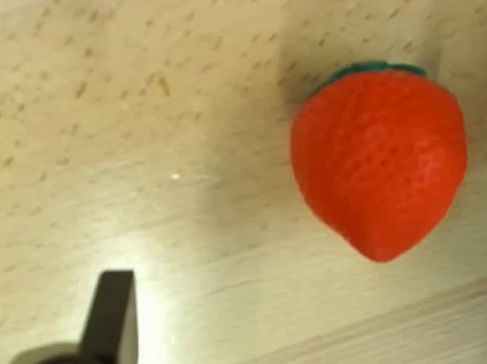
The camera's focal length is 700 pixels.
### Jaw opening for the strawberry @ (379, 157)? Tell me briefly.
Maybe 0.044 m.

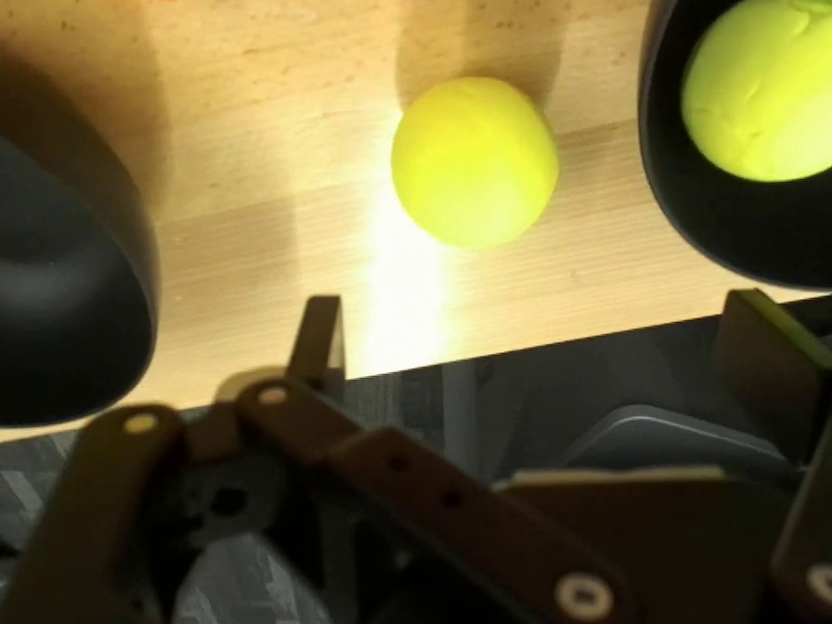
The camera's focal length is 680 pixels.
### Jaw opening for the yellow ball-shaped fruit @ (475, 161)? Tell me briefly.
Maybe 0.057 m.

